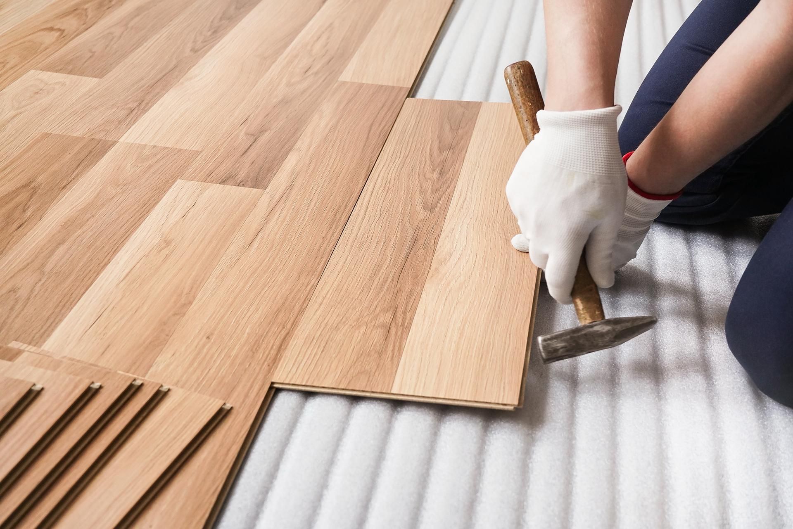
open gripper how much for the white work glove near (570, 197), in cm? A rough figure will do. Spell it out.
ten centimetres
